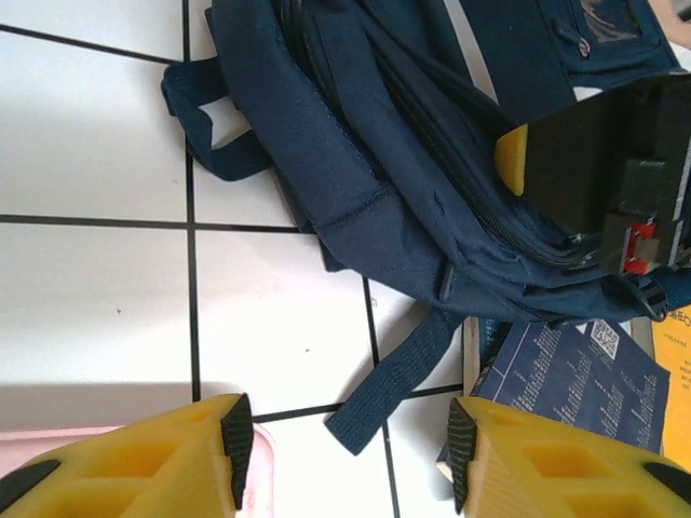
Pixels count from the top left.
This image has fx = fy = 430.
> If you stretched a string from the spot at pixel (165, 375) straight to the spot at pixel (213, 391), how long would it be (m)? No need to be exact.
0.02 m
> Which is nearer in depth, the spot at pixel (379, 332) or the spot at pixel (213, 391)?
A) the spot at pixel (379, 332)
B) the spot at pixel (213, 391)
B
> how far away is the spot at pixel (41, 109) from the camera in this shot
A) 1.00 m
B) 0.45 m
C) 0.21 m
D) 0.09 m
C
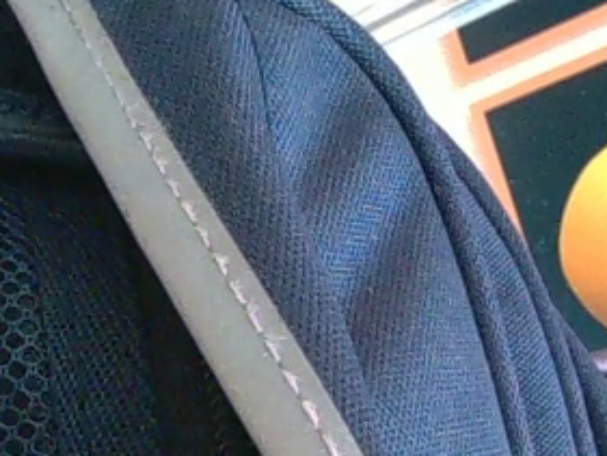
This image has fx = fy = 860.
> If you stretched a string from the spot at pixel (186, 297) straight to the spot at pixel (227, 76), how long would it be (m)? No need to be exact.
0.03 m
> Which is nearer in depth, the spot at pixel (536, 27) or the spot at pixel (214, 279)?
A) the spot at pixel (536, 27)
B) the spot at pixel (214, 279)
B
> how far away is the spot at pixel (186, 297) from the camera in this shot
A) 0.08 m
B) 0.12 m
A
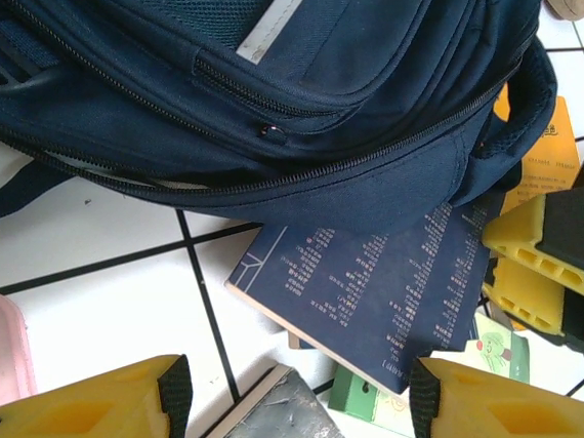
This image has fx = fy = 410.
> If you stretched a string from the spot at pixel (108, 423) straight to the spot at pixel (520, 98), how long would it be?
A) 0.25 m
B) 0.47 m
A
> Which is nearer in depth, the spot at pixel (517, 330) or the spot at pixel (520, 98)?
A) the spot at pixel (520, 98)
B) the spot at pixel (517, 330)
A
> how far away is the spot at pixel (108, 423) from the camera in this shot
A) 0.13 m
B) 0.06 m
B
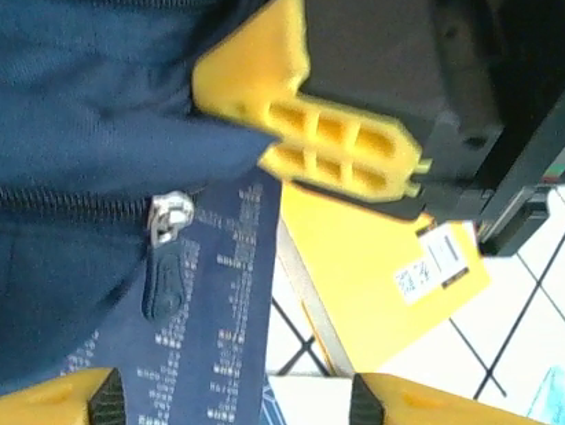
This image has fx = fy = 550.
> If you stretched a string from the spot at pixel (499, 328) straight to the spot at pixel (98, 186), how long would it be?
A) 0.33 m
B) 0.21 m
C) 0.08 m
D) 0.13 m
A
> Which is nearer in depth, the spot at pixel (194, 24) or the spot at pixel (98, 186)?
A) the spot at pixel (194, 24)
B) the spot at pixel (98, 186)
B
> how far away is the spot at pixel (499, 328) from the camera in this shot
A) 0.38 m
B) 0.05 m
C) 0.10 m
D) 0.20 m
A
